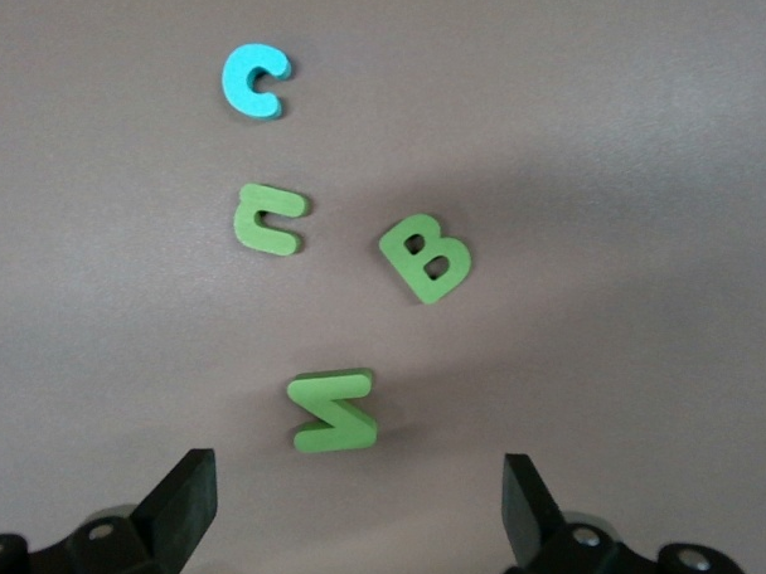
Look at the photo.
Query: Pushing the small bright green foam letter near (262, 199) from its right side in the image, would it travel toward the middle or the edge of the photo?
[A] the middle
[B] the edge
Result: B
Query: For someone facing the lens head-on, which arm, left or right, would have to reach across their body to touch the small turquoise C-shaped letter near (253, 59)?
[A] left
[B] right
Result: A
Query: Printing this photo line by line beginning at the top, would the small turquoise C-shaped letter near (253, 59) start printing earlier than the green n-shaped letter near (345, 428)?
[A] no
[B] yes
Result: B
